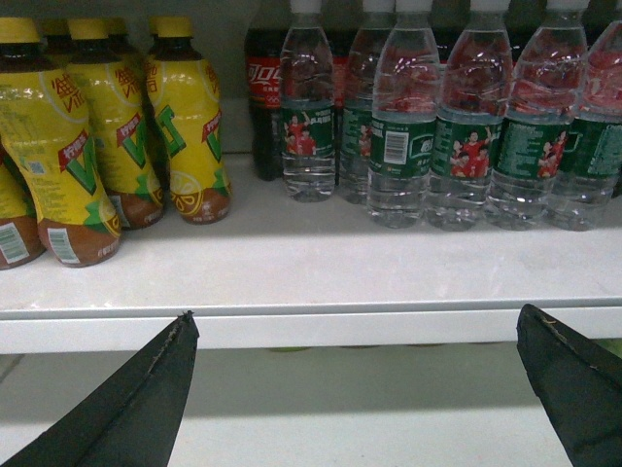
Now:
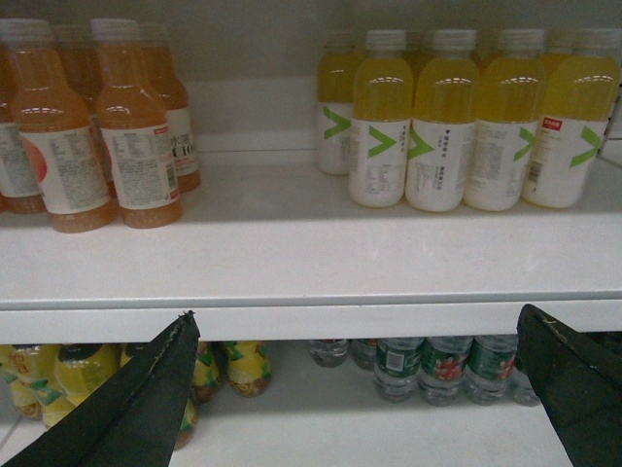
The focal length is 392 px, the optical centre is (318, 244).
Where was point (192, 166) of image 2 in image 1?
out of view
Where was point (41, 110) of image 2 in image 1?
out of view
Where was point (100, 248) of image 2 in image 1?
out of view
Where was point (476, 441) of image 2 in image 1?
[510, 259]
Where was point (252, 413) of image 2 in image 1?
[200, 236]
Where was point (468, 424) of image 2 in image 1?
[497, 246]
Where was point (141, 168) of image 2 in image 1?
out of view
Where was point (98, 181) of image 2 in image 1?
out of view
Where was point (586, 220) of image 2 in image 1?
out of view
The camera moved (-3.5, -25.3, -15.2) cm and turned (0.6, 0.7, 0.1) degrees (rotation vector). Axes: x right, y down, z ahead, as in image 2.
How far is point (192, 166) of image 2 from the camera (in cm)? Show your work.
Same point in image 1: out of view, so can't triangulate
Estimated depth ≈ 51.8 cm
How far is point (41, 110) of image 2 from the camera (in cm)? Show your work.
Same point in image 1: out of view, so can't triangulate
Estimated depth ≈ 36.4 cm
